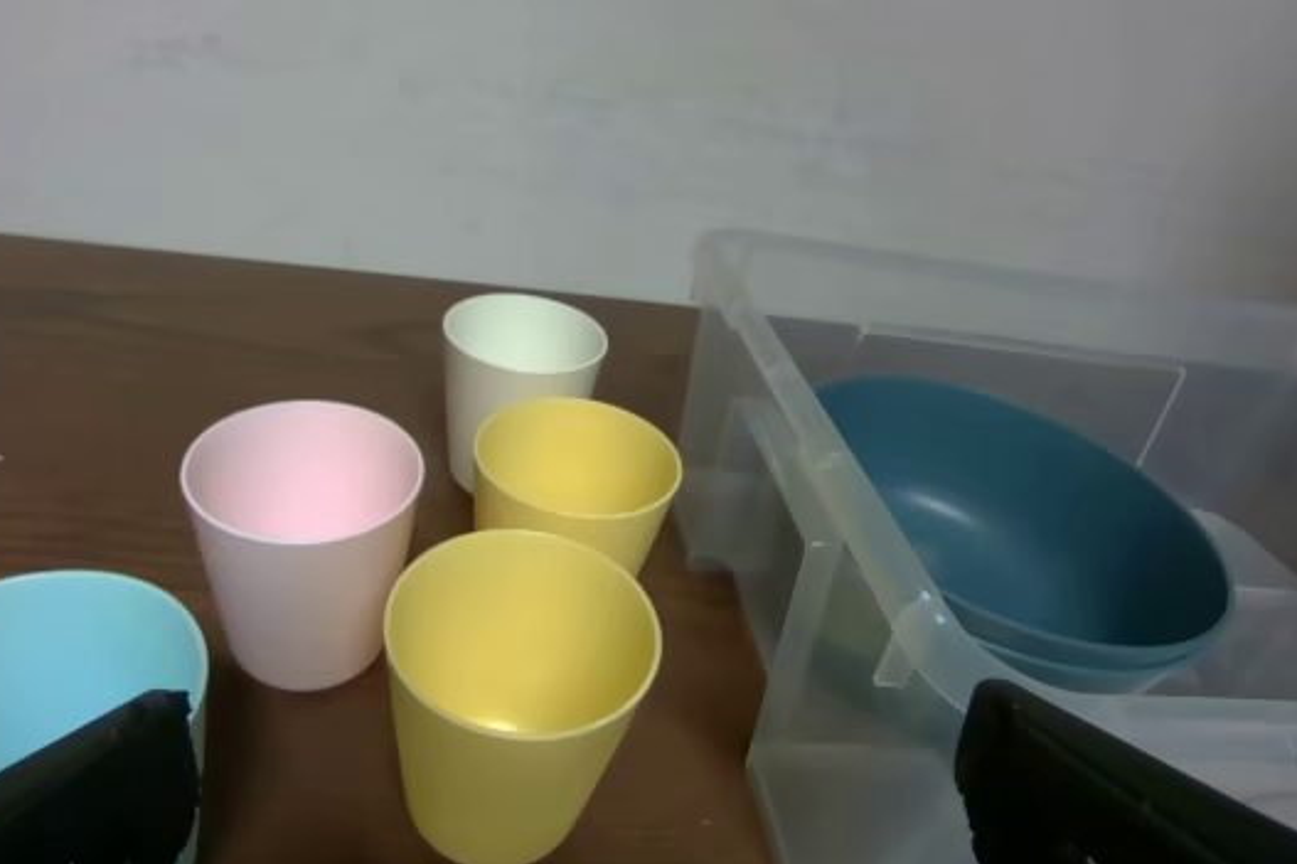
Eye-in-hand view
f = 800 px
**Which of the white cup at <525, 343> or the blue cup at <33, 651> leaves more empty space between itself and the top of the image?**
The blue cup.

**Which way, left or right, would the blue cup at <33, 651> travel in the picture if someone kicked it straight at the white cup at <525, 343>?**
Right.

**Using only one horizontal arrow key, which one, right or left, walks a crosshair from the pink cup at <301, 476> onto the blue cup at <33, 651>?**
Left.

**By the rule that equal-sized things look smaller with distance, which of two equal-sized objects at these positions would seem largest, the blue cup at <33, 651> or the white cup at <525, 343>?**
The blue cup.

